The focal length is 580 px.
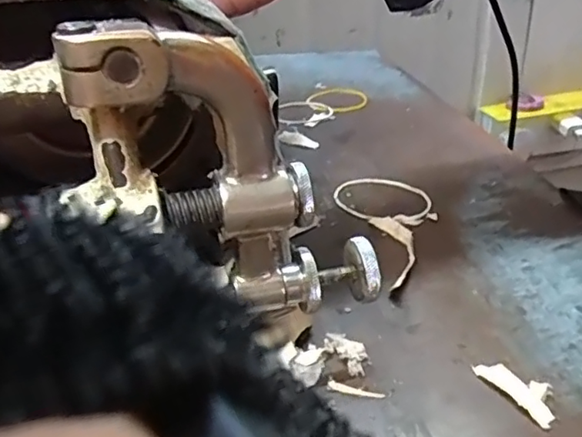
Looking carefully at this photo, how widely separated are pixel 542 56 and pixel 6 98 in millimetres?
931

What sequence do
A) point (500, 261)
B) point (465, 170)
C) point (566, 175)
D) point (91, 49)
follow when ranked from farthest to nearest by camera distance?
point (566, 175) → point (465, 170) → point (500, 261) → point (91, 49)

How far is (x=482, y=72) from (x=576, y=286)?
730 mm

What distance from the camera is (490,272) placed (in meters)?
0.28

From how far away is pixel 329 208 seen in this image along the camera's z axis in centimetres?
34.0

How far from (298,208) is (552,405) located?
0.11 m

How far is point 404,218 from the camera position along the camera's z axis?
0.32 meters

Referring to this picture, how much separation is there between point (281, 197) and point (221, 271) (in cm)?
3.7

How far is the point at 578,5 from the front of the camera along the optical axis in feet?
2.99

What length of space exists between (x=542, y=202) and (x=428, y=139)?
11.0 cm

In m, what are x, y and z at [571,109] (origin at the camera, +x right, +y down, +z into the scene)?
(0.441, -0.171, 0.919)

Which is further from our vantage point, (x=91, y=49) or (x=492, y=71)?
(x=492, y=71)

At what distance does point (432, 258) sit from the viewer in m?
0.29

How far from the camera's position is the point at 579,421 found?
7.73 inches

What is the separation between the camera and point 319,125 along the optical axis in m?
0.45

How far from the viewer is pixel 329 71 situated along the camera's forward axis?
0.58 meters

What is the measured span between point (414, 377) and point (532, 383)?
41mm

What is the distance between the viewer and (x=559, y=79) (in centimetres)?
96.2

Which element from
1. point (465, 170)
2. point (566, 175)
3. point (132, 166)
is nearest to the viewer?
point (132, 166)

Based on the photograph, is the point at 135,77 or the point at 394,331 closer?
the point at 135,77

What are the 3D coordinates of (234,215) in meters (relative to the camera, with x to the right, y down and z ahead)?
(-0.018, -0.001, 0.188)

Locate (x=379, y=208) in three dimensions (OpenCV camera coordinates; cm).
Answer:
(5.1, -0.5, 33.2)
